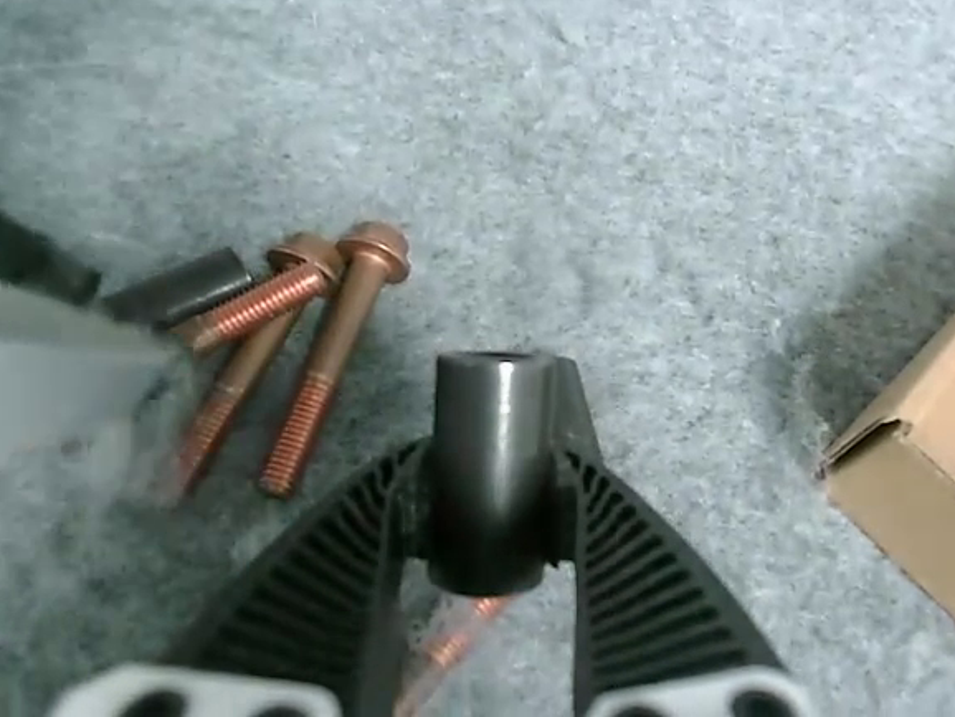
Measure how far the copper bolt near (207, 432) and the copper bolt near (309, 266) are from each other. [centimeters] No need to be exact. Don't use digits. five centimetres
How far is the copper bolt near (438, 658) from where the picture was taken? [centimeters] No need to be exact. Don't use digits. fifteen centimetres
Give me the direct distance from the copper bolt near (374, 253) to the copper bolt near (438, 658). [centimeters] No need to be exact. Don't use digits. ten centimetres
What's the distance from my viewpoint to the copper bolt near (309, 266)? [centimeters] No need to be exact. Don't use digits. eighteen centimetres
